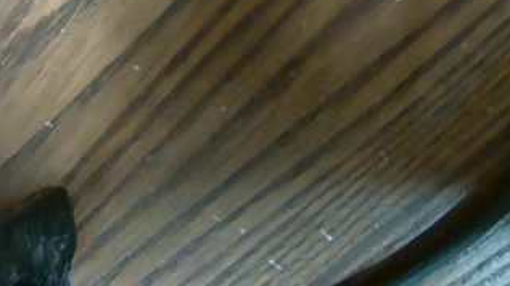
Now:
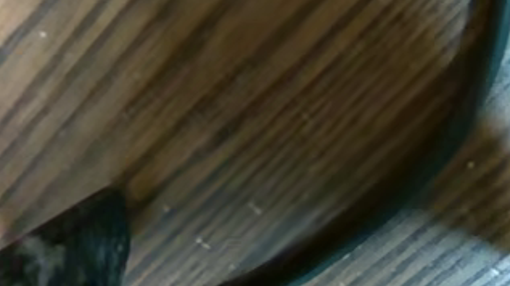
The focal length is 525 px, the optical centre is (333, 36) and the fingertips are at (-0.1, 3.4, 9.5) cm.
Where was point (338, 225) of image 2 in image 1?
[406, 253]
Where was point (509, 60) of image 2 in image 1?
out of view
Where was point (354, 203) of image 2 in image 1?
[423, 233]
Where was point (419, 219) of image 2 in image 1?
[484, 252]
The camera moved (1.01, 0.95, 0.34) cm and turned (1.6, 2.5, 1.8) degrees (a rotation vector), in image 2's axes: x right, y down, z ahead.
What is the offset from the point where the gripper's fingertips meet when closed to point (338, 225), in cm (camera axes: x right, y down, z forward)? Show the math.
Same point in image 1: (406, 253)
Lens distortion: small
Corrected for the turn = (406, 253) rotated by (-1.6, -2.5, -1.8) degrees = (391, 267)
Disparity in x = 391 - 338 = 53 px
Pixels from centre = 391 - 333 = 58 px
Depth = (focal length · move right - pixels from centre · move ahead) / disparity = (525 · 1.01 - 58 · 0.34) / 53 = (530.25 - 19.72) / 53 = 510.53 / 53 = 9.6 cm
Right of the camera = (x - centre x) · depth / focal length = (338 - 333) · 9.6 / 525 = 0.1 cm
Down from the camera = (y - centre y) · depth / focal length = (225 - 36) · 9.6 / 525 = 3.5 cm
From the fingertips = (right, down, depth) - fingertips = (0.1, 3.5, 9.6) - (-0.1, 3.4, 9.5) = (0.2, 0.1, 0.1) cm
Would the fingertips close on that exact spot? yes
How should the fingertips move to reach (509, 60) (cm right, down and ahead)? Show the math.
Same point in image 1: out of view, so can't triangulate
Depth by eye ≈ 8.7 cm
Right of the camera = (x - centre x) · depth / focal length = (509 - 333) · 8.7 / 525 = 2.9 cm
Down from the camera = (y - centre y) · depth / focal length = (60 - 36) · 8.7 / 525 = 0.4 cm
From the fingertips = (right, down, depth) - fingertips = (2.9, 0.4, 8.7) - (-0.1, 3.4, 9.5) = (3.0, -3.0, -0.8) cm
Would the fingertips close on that exact spot? no
